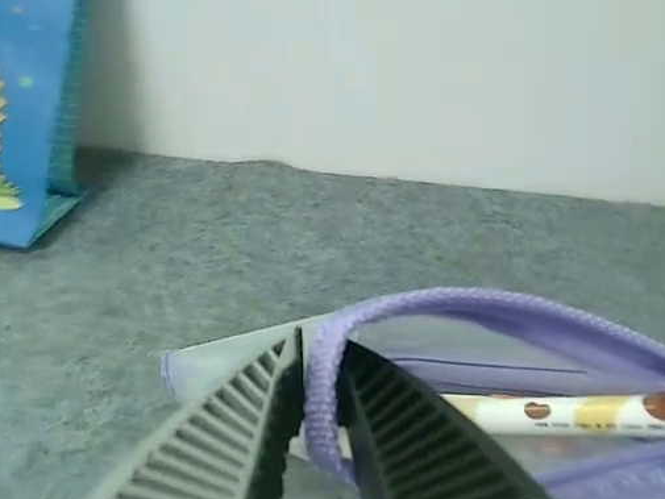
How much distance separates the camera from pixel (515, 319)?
Approximately 0.150 m.
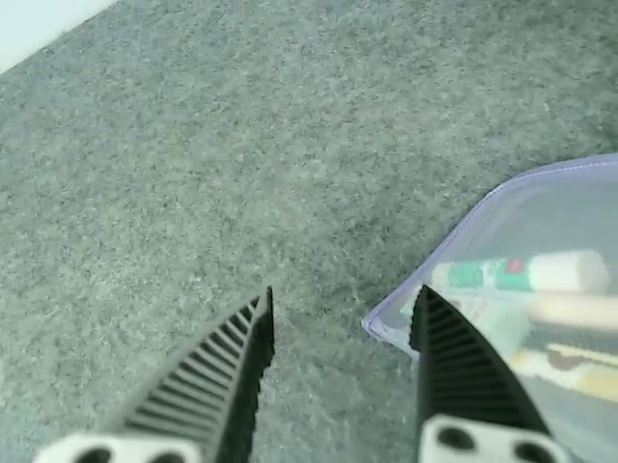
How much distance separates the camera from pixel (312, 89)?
Approximately 0.325 m.
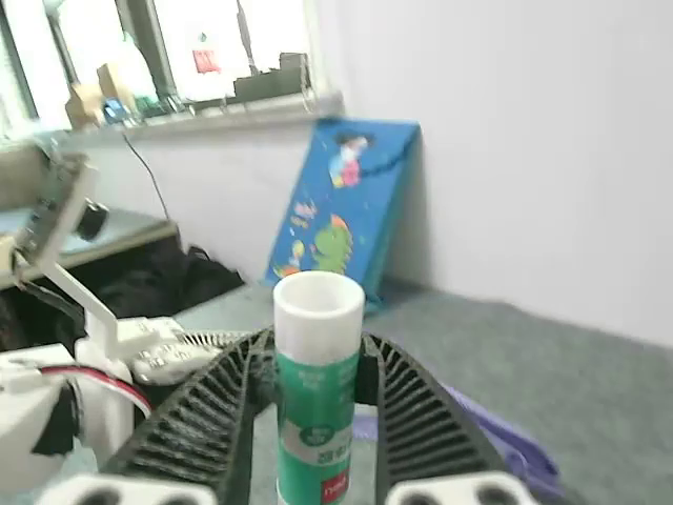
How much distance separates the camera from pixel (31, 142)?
Approximately 2.120 m.
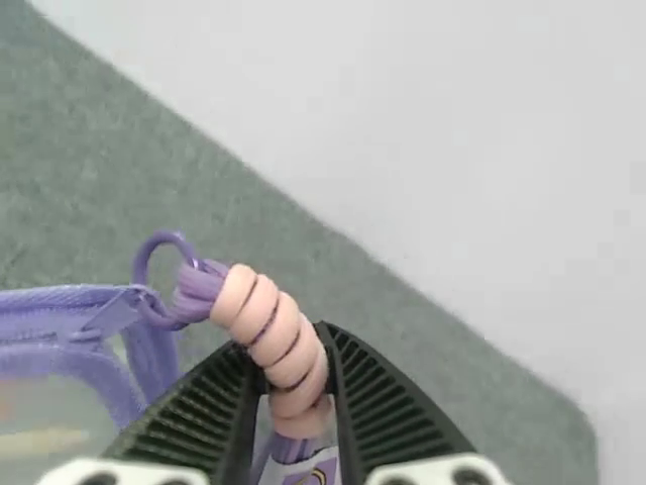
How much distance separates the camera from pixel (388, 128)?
Approximately 0.446 m.
